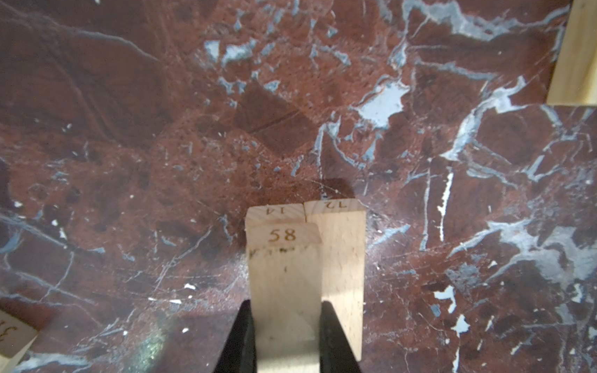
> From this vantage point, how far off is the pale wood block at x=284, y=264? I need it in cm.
7.7
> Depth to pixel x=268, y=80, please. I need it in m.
0.094
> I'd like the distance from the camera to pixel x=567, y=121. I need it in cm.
10.6
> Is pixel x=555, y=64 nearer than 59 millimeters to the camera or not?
No
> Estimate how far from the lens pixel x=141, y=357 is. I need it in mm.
128
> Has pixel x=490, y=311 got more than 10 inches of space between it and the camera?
No
